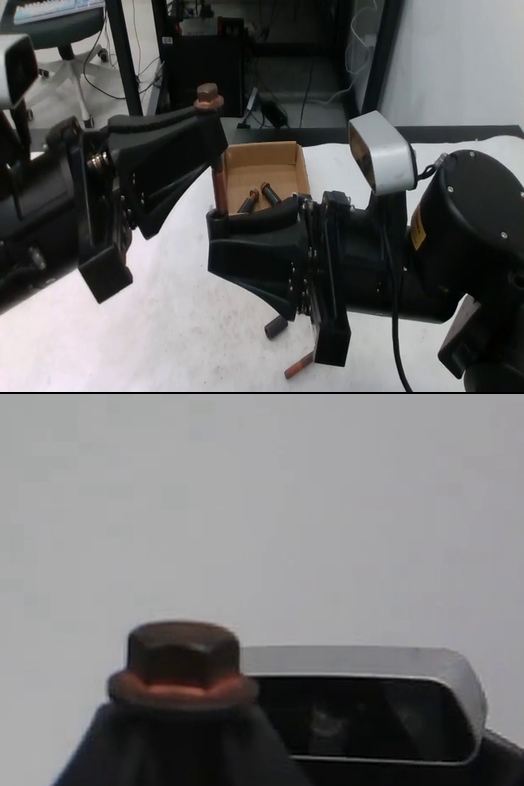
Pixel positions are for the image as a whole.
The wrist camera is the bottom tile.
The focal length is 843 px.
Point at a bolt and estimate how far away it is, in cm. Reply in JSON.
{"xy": [182, 664], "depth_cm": 10.6}
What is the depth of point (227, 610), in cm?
68.0
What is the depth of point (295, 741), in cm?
22.0
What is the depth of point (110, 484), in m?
0.698
